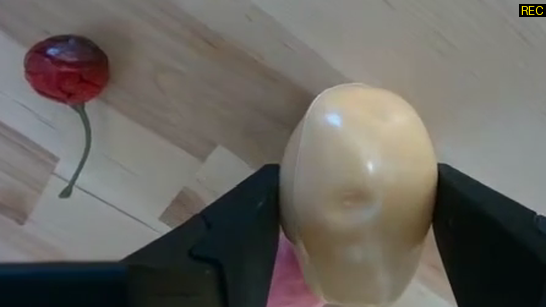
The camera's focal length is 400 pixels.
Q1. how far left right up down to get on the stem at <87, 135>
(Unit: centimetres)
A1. Left: 9.0 cm; up: 0.4 cm.

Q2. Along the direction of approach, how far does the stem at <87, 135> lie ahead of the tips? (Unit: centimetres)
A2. 2.5 cm.

